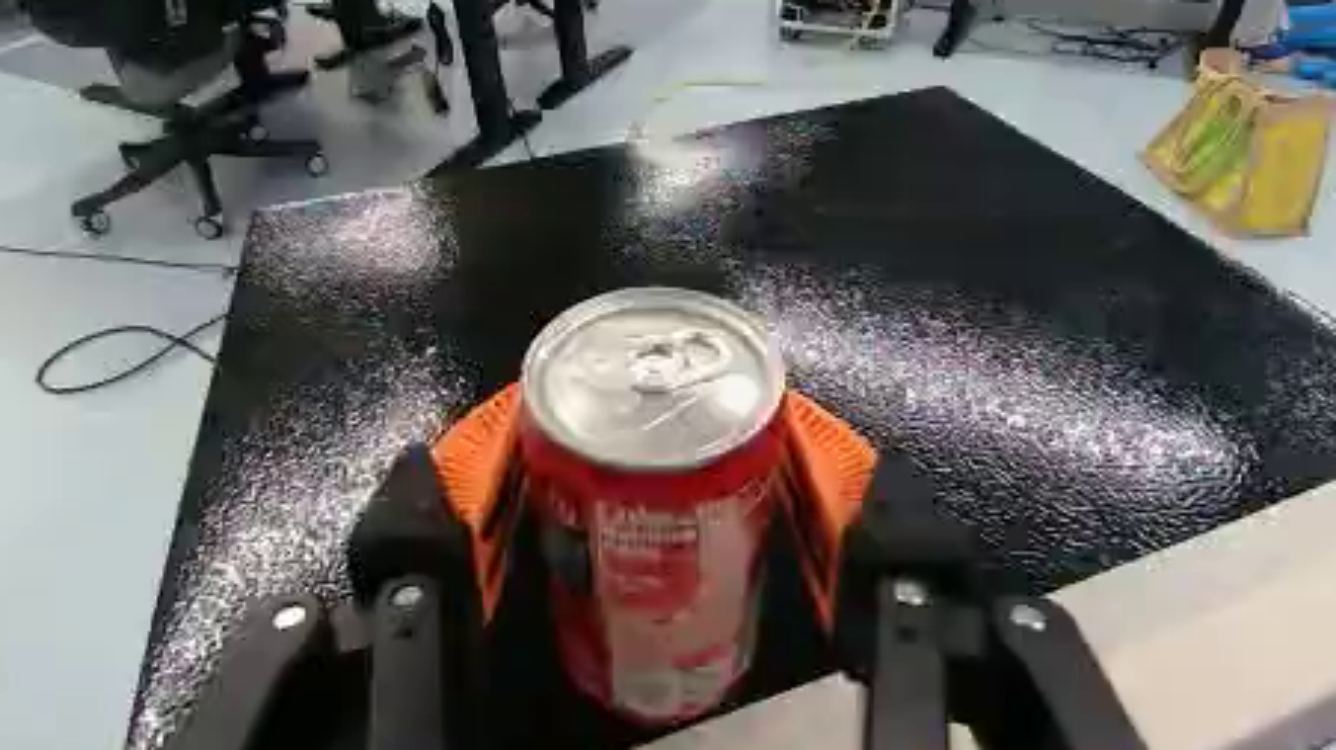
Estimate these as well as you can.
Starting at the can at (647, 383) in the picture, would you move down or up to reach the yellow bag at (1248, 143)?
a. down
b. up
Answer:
b
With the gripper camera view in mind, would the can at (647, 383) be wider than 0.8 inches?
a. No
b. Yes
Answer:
b
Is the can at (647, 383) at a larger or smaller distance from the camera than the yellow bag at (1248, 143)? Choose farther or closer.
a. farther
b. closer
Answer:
b
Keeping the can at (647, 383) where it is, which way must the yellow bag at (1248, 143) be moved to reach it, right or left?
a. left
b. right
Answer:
a
